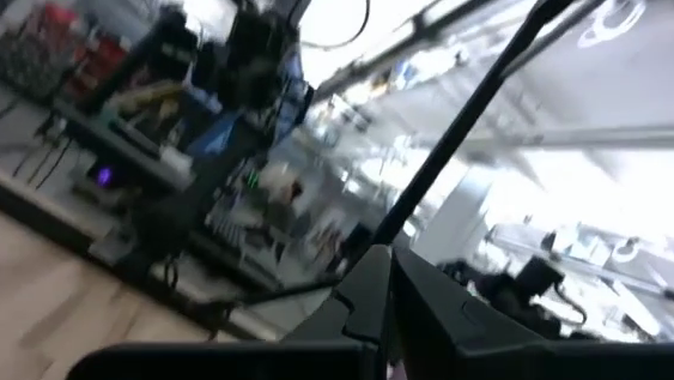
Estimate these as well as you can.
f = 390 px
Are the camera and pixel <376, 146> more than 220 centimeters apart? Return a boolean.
True

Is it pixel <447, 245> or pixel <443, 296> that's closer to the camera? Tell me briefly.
Pixel <443, 296>, I think.

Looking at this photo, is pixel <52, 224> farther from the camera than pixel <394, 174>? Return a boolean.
False

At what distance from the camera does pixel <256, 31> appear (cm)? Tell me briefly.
Estimated at 43.7 centimeters.

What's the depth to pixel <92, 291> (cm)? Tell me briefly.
I'd estimate 62.1 centimeters.

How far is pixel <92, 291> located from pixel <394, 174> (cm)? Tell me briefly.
It comes to 422.2 centimeters.

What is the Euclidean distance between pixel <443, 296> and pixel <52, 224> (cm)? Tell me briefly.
About 87.9 centimeters, straight-line.

